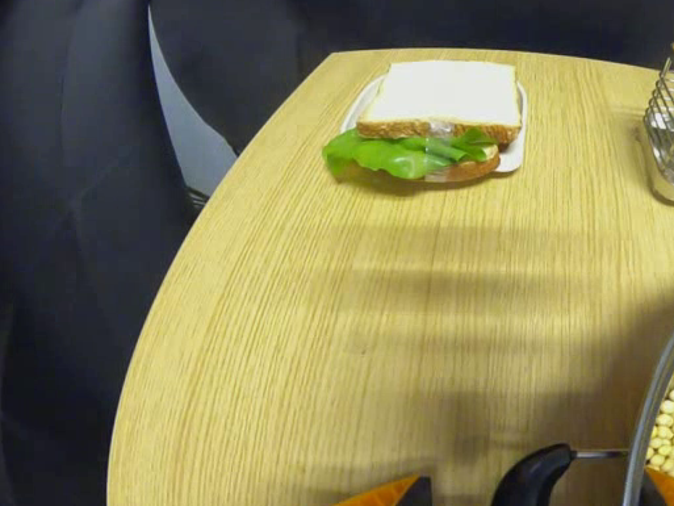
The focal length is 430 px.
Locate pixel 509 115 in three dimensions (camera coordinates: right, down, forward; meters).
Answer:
(0.109, -0.110, 0.258)

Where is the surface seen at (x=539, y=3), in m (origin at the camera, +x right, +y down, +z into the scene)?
(0.200, -0.358, 0.390)

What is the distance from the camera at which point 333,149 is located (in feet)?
0.975

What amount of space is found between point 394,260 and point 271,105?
0.538m

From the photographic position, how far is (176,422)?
0.228 m

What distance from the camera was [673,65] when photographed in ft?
0.654

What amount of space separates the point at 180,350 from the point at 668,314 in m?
0.303

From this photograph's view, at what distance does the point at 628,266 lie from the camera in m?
0.207

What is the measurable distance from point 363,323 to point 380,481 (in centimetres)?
9.7

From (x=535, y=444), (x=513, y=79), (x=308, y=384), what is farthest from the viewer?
(x=513, y=79)

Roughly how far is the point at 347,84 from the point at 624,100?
0.292 metres

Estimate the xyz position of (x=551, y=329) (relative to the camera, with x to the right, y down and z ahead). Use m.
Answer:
(0.112, 0.046, 0.198)

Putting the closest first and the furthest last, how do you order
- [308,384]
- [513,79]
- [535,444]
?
[535,444] < [308,384] < [513,79]

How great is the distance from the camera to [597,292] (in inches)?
7.99

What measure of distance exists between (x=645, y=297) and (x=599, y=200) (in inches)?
3.63

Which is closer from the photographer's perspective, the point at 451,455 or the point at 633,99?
the point at 451,455

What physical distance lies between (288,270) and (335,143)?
4.19 inches

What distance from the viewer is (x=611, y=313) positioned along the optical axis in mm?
192

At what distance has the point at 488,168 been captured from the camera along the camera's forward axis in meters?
0.265

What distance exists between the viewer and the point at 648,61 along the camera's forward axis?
375 mm

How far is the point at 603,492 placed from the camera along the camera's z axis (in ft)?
0.440

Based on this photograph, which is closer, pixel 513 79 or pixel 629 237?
pixel 629 237

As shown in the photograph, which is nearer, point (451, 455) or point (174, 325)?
point (451, 455)
